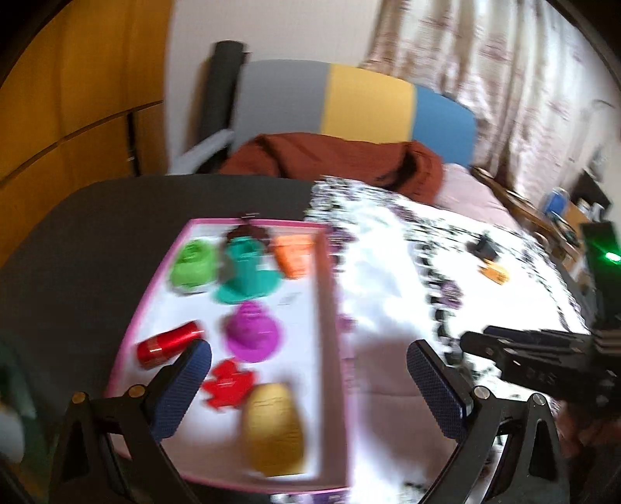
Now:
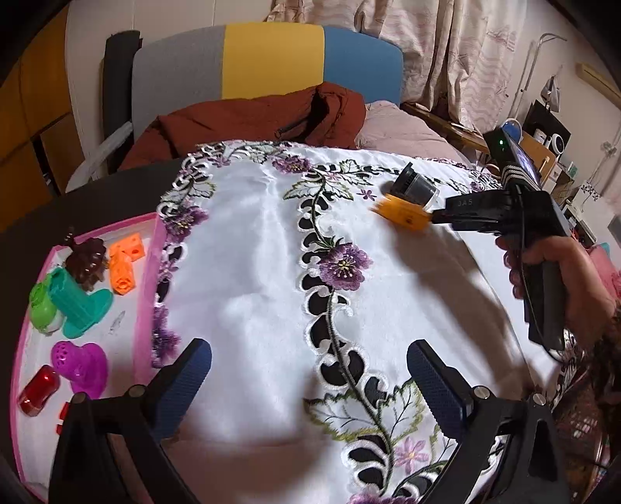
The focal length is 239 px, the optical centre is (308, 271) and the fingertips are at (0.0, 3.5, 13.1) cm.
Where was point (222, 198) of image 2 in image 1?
[362, 227]
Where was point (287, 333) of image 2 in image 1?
[423, 328]
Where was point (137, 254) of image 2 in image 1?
[305, 251]
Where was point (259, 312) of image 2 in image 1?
[405, 312]
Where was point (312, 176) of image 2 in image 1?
[420, 227]
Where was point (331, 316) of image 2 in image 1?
[446, 323]
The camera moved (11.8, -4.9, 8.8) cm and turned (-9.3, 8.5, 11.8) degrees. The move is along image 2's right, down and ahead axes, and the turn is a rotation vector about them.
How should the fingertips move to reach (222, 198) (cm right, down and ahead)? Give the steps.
In image 1: (362, 227)
Lens distortion: too large to triangulate
Estimated depth ≈ 27.7 cm
Right of the camera ≈ -10.9 cm
Down from the camera ≈ -9.1 cm
Offset = (right, down, depth) - fingertips = (-10.9, -9.1, 27.7) - (0.0, 3.5, 13.1) = (-10.9, -12.6, 14.6) cm
Would closing now pinch that exact spot? no
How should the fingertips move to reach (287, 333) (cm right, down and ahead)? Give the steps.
In image 1: (423, 328)
Lens distortion: too large to triangulate
Estimated depth ≈ 18.4 cm
Right of the camera ≈ -1.7 cm
Down from the camera ≈ 4.9 cm
Offset = (right, down, depth) - fingertips = (-1.7, 4.9, 18.4) - (0.0, 3.5, 13.1) = (-1.7, 1.4, 5.3) cm
Would closing now pinch that exact spot? no
